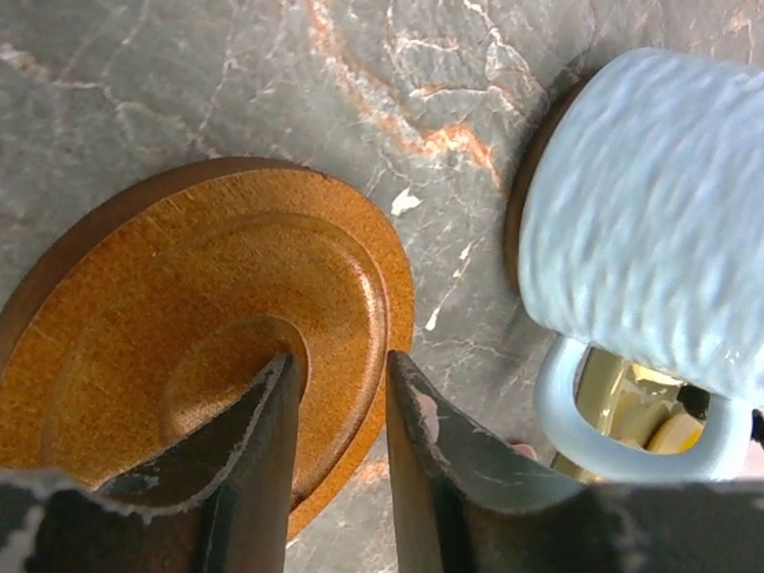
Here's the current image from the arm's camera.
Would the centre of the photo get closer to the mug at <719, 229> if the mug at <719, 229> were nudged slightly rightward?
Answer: No
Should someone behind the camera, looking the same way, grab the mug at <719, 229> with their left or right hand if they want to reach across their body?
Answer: Left
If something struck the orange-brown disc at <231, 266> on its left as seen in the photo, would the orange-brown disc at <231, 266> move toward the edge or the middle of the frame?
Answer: The middle
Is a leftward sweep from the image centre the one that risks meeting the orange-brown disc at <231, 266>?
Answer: Yes
